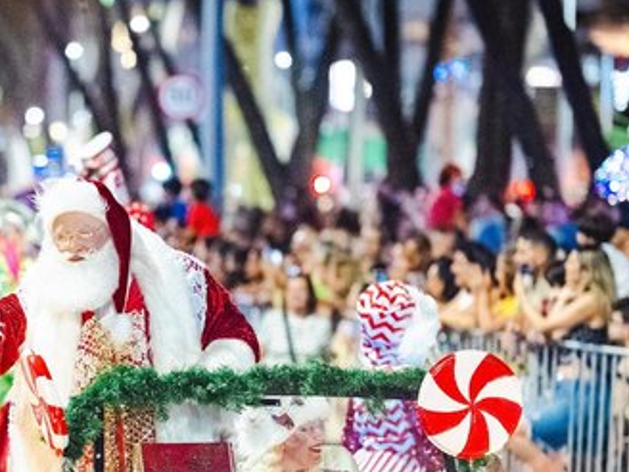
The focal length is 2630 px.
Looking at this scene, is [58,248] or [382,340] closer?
[58,248]

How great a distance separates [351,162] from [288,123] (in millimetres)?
15050

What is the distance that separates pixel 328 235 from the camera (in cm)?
1984

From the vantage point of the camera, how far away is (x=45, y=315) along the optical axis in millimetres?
9059

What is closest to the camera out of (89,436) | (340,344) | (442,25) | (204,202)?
(89,436)

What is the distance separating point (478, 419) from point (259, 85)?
40660 mm

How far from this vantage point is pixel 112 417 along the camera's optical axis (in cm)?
798

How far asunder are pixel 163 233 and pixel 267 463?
43.8 feet

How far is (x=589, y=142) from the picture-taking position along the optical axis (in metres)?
23.8

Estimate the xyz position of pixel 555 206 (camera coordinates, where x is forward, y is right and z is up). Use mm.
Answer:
(22008, 1995, 246)

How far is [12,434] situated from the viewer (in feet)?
29.2

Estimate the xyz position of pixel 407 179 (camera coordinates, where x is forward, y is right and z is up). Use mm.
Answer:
(29392, 1032, 629)

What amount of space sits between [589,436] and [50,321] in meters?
6.12

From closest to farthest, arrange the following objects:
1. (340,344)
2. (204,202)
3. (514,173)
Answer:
(340,344) → (204,202) → (514,173)

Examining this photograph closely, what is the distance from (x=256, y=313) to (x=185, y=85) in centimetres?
1030

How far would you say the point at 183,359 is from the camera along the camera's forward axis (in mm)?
9187

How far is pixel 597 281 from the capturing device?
14806 millimetres

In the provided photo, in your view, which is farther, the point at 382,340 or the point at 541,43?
the point at 541,43

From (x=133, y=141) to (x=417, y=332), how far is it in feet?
178

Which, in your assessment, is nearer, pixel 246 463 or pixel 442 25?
pixel 246 463

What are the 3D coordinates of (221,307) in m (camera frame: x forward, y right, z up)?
(9.39, -0.33, -0.26)

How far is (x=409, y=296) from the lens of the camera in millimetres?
11551

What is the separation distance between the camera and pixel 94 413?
796cm
